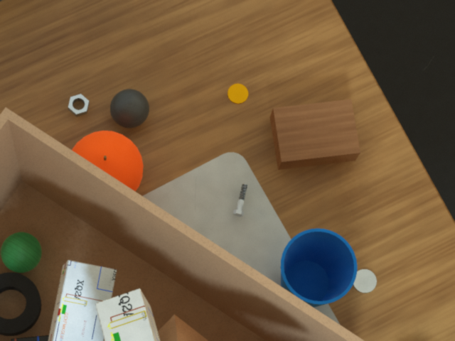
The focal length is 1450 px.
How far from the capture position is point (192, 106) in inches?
58.83

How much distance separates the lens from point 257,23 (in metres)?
1.523

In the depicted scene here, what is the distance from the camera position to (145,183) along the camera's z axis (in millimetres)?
1470

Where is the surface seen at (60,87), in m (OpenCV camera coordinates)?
(-0.172, -0.086, 1.488)

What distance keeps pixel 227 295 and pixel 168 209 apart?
0.146 metres

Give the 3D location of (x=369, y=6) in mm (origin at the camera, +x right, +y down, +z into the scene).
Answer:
(223, -257, 2274)

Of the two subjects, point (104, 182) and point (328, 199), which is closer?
point (104, 182)

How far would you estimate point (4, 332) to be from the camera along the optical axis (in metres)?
1.398

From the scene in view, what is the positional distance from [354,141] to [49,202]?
313 millimetres

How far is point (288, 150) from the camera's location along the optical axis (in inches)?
57.41

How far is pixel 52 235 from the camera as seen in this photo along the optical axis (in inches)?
56.89

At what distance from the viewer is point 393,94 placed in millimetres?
2241

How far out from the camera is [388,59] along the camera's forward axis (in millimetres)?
2255

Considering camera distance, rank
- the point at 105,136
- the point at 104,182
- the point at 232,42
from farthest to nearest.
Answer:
the point at 232,42 > the point at 105,136 > the point at 104,182

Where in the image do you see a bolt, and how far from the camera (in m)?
(240,202), 1.464 m

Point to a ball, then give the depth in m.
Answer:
(20, 252), 1.398 m

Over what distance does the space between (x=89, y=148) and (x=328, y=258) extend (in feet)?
0.846

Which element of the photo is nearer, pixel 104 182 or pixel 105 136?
pixel 104 182

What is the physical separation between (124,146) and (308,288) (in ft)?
0.763
